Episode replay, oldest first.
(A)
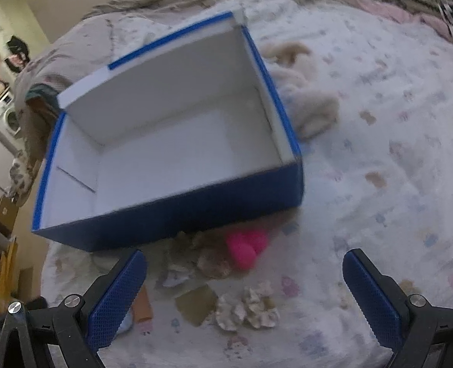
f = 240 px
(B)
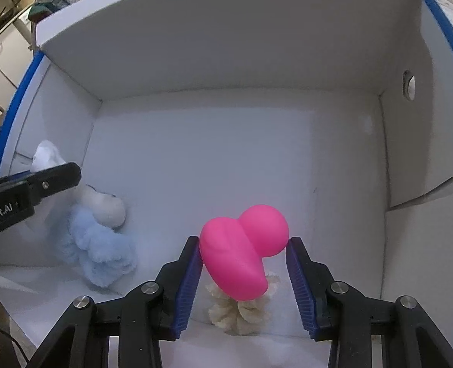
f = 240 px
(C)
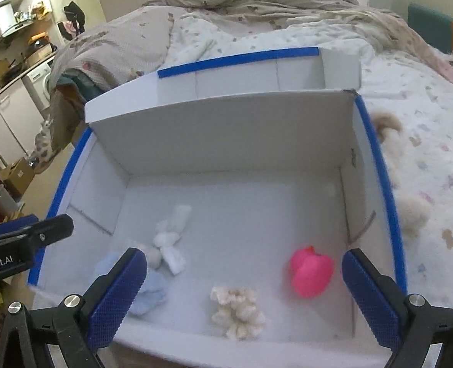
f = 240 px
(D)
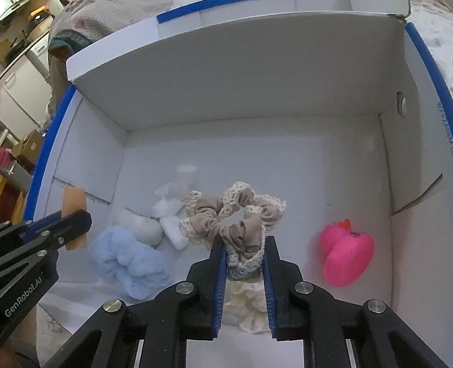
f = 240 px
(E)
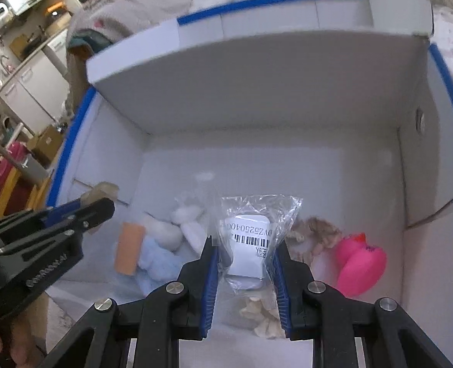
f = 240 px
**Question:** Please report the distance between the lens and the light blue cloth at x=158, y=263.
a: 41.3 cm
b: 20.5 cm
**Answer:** b

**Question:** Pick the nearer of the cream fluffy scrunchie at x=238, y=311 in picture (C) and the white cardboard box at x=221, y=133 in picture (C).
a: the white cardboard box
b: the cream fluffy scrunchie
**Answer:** b

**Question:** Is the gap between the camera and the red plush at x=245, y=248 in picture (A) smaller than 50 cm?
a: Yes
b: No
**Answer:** a

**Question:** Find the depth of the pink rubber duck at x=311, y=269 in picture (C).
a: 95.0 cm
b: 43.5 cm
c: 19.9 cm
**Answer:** c

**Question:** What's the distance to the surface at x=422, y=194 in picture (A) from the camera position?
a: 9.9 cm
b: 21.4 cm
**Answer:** b

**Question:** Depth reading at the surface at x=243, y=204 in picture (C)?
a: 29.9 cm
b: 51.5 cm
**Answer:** a

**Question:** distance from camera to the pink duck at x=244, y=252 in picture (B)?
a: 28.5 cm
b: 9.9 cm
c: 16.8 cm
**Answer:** b

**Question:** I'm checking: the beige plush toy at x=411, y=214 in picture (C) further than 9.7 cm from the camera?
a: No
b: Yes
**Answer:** b

